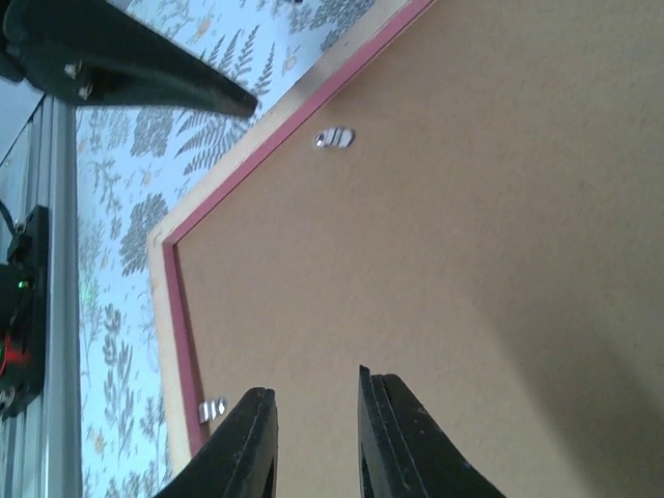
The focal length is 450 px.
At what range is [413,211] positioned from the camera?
6.43 inches

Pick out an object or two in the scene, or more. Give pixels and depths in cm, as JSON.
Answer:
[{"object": "board", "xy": [509, 228], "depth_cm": 14.1}]

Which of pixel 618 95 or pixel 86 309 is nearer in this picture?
pixel 618 95

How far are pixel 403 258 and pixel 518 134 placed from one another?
0.055 metres

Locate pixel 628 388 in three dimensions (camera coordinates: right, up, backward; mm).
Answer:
(73, -35, -114)

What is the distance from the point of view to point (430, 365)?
0.145 metres

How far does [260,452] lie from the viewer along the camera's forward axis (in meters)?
0.067

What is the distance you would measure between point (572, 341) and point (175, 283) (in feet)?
0.645

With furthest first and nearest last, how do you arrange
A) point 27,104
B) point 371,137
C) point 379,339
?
point 27,104 → point 371,137 → point 379,339

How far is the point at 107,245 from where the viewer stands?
335 millimetres

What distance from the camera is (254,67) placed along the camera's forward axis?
0.890 ft

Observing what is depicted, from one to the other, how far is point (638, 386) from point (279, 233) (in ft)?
0.462

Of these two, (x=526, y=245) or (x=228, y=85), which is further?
(x=228, y=85)

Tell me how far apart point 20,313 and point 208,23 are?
28.7 centimetres

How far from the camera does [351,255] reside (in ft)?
0.576

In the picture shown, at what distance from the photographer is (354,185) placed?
18.4cm

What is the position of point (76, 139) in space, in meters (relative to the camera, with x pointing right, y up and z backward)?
(-0.267, 0.114, -0.450)

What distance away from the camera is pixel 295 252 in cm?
19.5
